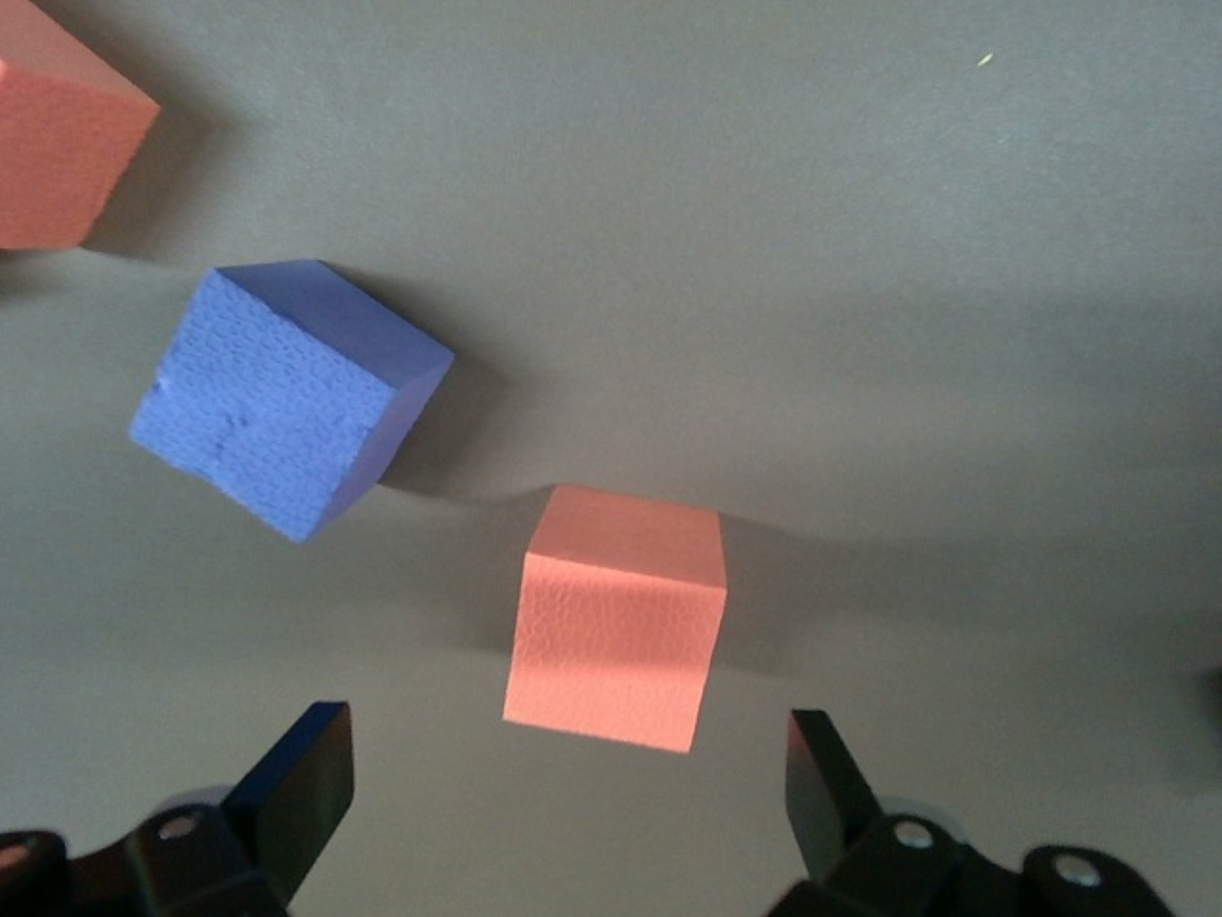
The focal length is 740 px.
how wide would u say the orange block at 621,602 is
In millimetres, please. Number only.
Answer: 58
I'm wondering how far the orange block at 621,602 is from the purple block at 291,390. In millimetres, please. Number only.
Answer: 109
In this picture, how far from the camera is the orange block at 621,602? In millimetres, please. Number only.
Answer: 213
